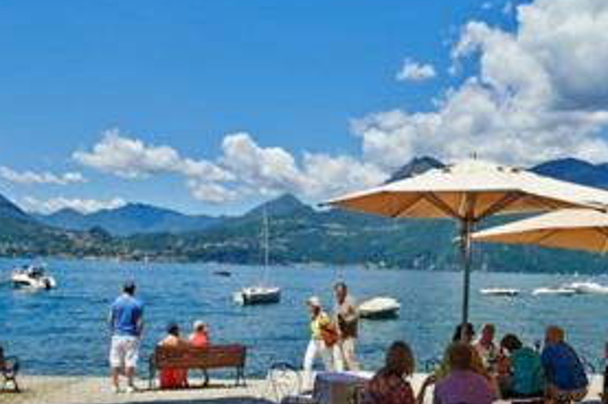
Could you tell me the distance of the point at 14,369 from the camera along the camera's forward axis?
1234cm

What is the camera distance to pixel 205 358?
12.9 metres

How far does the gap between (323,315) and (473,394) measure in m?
6.48

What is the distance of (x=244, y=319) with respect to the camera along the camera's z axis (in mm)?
67214

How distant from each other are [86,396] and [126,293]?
1.90 m

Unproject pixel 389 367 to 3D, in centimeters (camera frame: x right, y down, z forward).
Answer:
(77, 148, 616)

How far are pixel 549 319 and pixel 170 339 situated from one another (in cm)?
6446

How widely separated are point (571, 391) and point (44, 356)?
3227cm

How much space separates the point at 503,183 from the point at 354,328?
16.7 feet

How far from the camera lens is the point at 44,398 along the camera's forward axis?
11.9 metres

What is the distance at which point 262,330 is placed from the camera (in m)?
56.0

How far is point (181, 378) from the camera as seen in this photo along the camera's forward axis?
13.4m

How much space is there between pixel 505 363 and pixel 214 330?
48.5 metres

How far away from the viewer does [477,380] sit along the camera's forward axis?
5456mm

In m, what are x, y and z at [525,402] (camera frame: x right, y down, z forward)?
(2.36, 2.13, 7.26)

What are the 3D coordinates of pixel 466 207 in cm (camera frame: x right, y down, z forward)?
(201, 7, 852)

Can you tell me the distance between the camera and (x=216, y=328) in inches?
2238

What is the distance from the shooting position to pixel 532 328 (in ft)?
195
